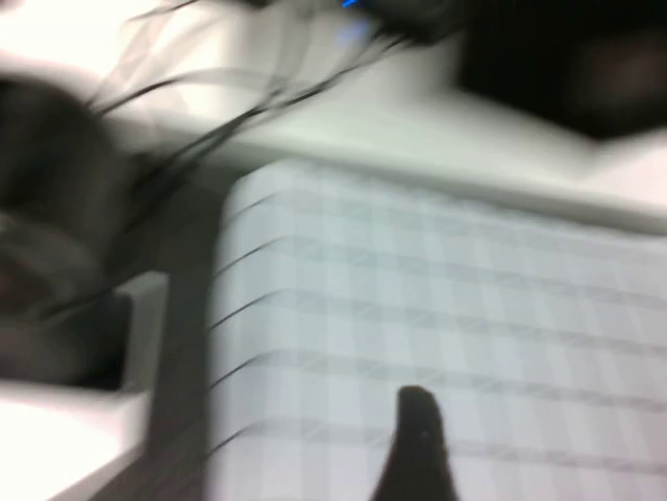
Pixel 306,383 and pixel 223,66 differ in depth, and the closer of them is pixel 306,383.
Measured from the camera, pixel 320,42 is 55.6 cm away.
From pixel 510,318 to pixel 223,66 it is 29.8 cm.
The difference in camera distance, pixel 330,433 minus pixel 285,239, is -7.6 cm.
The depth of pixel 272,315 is 39.0 cm.
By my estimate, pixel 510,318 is 42.6 cm from the camera.
